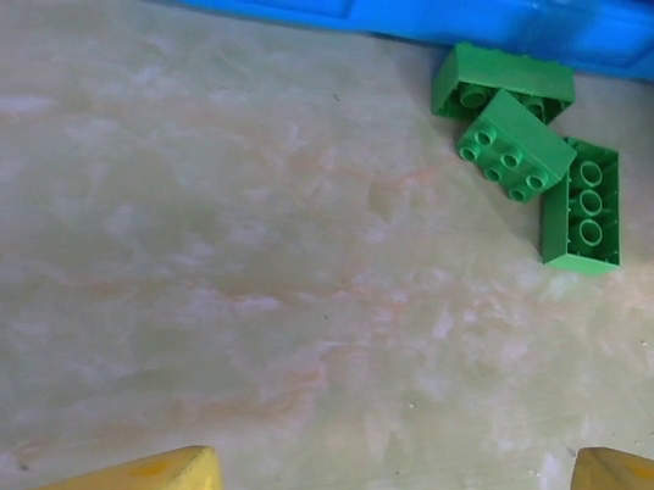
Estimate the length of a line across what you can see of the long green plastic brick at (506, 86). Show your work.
Real size: about 6.8 cm
Opposite edges: (436, 77), (574, 96)
Size in pixels = sqrt((574 - 436)^2 + (96 - 77)^2) = 139 px
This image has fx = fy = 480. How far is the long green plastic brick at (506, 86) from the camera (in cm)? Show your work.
Depth = focal length * real size / size in pixels = 480 * 6.8 / 139 = 23.5 cm
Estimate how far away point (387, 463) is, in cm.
20.3
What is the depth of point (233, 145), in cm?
21.2
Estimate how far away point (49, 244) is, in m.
0.183
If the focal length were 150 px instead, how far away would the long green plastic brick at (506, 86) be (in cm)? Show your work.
Depth = focal length * real size / size in pixels = 150 * 6.8 / 139 = 7.3 cm
